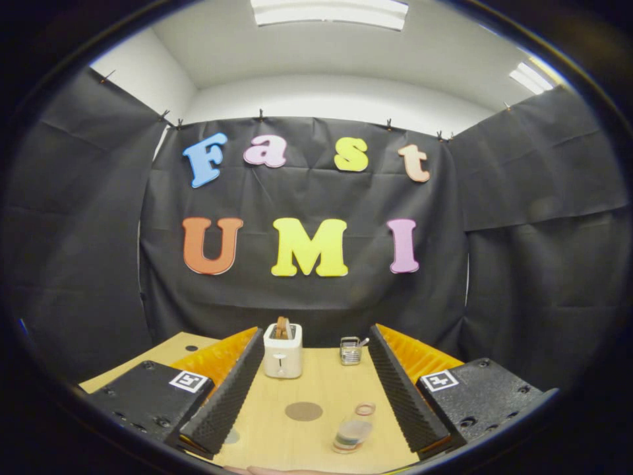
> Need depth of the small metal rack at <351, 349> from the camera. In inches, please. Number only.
25.3
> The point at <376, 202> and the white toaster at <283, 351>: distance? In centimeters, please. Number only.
84.6
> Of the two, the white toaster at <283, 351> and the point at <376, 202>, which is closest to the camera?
white toaster at <283, 351>
